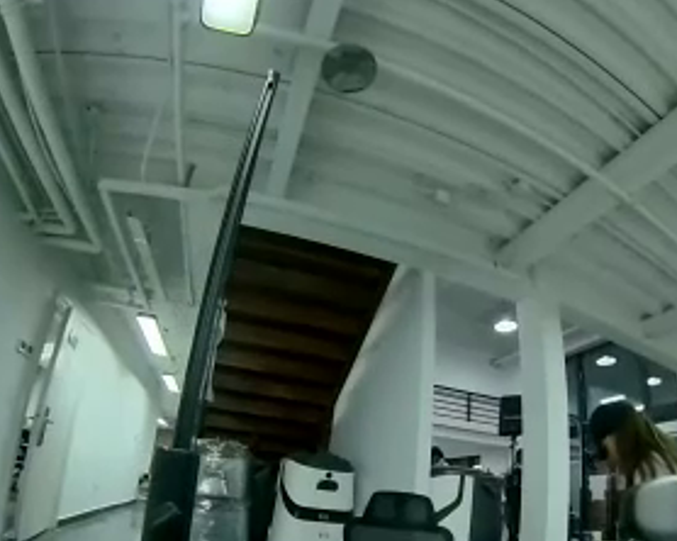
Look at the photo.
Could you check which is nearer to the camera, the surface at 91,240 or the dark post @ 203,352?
the dark post @ 203,352

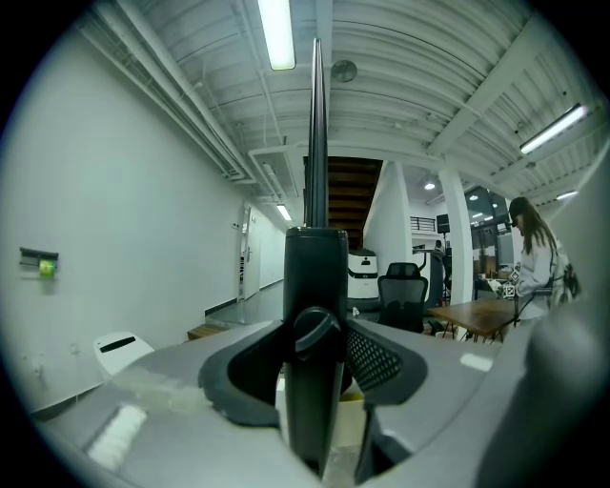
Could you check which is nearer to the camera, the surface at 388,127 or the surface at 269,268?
the surface at 388,127

